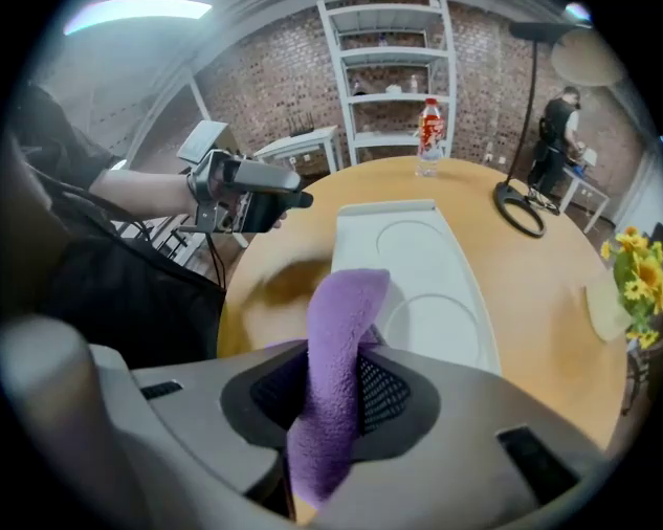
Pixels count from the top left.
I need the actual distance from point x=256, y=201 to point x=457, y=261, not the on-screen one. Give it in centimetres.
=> Approx. 28.1 cm.
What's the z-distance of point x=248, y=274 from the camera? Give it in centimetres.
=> Approx. 29.1 cm.
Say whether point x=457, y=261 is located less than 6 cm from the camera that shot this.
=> No.
